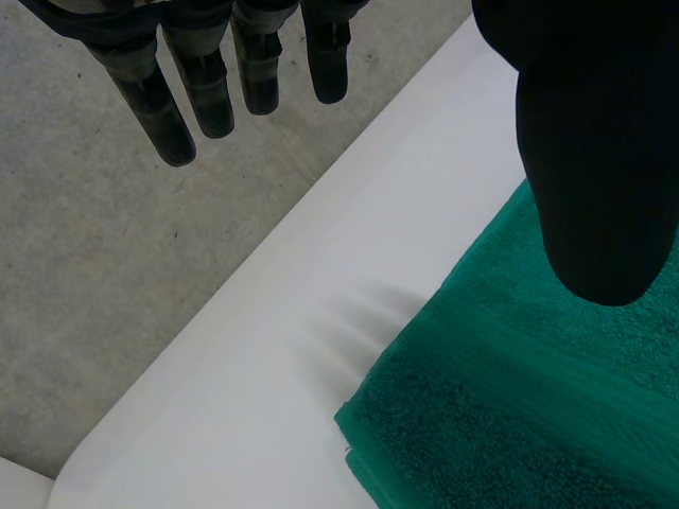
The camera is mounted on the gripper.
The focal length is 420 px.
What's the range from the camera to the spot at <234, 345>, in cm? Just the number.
44.4
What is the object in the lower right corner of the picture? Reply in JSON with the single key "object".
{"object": "green towel"}
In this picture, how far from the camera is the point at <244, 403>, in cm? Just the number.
34.9
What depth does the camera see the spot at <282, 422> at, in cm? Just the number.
29.9
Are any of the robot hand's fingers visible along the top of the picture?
Yes, several dark fingers reach down from the top edge.
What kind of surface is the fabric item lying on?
A smooth white surface
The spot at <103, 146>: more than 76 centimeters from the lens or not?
No.
